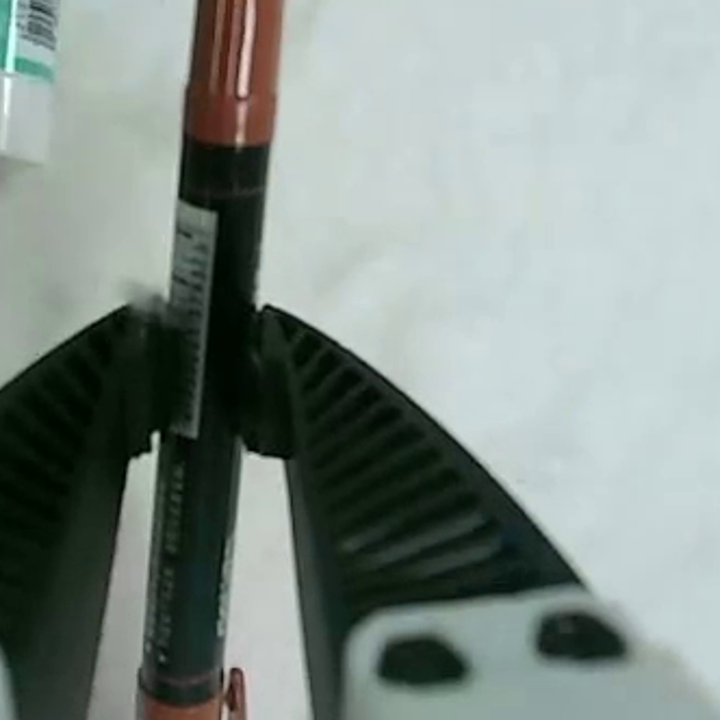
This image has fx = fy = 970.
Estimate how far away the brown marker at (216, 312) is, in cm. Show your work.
True size ~ 1.1 cm
Opposite edges: (171, 309), (253, 316)
Size in the image = sqrt((253 - 171)**2 + (316 - 309)**2) = 82 px
Depth = focal length * true size / size in the image = 970 * 1.1 / 82 = 13.0 cm
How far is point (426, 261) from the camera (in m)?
0.182
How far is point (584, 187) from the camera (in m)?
0.191
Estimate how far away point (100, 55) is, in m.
0.171
